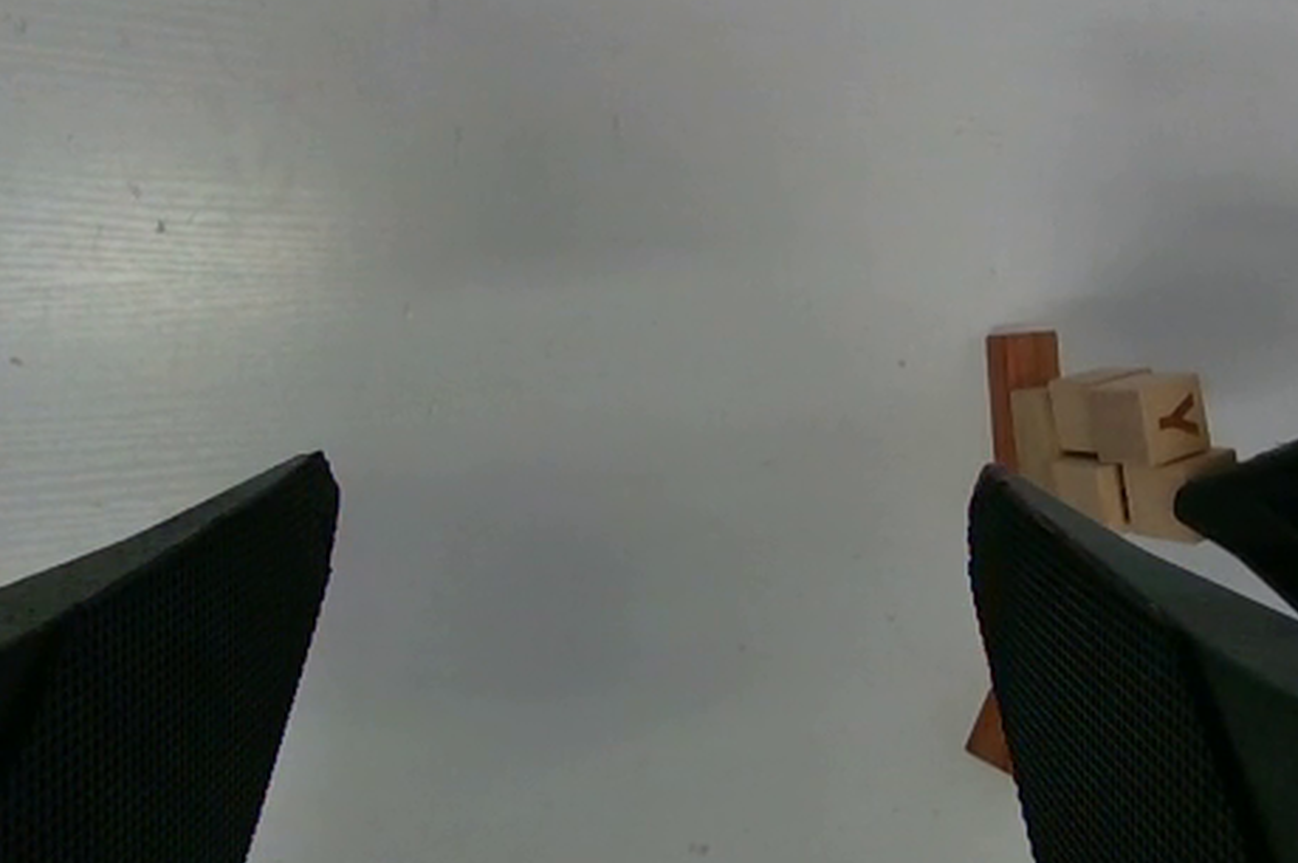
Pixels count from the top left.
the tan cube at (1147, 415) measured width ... 40 millimeters.
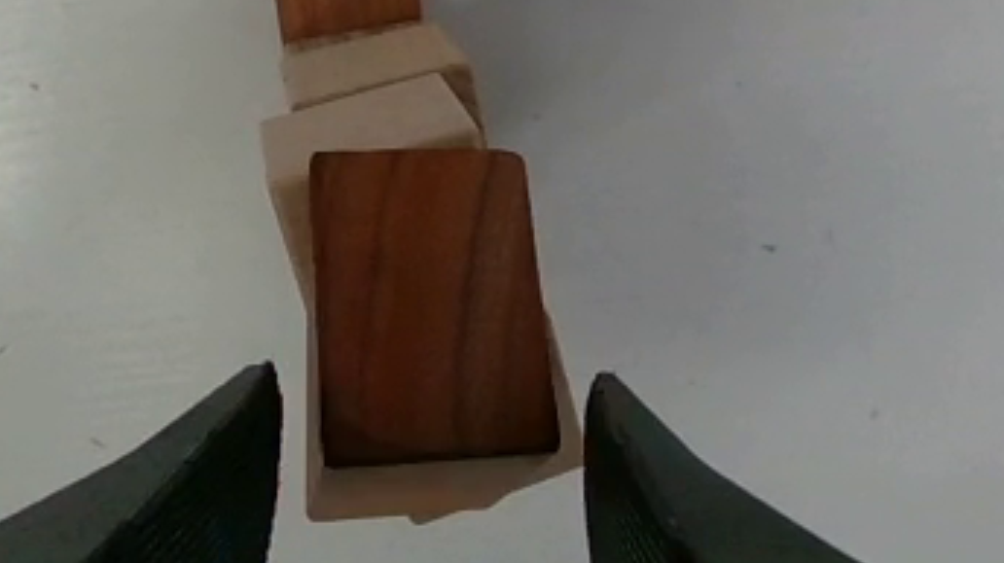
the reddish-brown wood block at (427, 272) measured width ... 29 millimeters.
